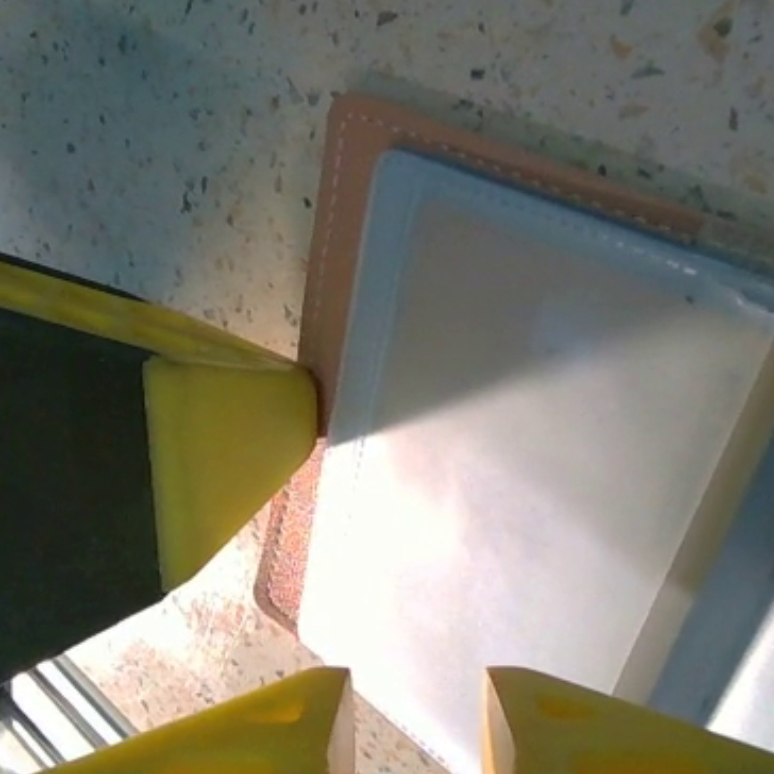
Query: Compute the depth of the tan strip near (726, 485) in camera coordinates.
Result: around 9.9 centimetres
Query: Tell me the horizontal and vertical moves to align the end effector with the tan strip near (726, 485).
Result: 3.7 centimetres to the right; 1.9 centimetres up
